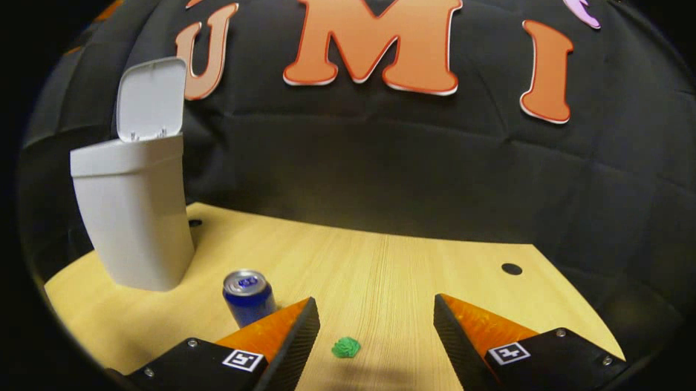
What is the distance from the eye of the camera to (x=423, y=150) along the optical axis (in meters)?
0.46

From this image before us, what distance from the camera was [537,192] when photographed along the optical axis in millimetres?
438

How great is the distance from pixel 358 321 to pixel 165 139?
44.0cm

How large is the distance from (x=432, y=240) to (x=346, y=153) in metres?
0.31

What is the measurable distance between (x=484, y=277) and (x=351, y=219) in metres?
0.34

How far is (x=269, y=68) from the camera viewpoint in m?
0.44

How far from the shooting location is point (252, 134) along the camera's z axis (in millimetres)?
518

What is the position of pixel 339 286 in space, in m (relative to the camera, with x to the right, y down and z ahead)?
(-0.017, 0.174, 0.374)

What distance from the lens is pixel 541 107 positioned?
1.162ft

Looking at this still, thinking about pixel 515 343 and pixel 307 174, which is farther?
pixel 307 174

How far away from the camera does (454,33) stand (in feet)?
1.08

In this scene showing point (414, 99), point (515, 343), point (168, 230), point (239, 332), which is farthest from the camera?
point (414, 99)

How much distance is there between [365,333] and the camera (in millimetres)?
274

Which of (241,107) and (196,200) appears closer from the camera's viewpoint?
(241,107)

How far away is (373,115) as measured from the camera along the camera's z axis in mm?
445

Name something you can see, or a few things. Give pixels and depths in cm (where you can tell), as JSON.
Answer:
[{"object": "pop can", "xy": [248, 296], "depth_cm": 21.4}, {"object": "wooden desktop", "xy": [395, 271], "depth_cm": 42.7}, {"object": "white garbage bin", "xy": [135, 219]}]

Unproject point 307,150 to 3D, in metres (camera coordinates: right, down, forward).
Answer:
(-0.089, -0.111, 0.510)

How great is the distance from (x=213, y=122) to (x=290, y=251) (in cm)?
42.1
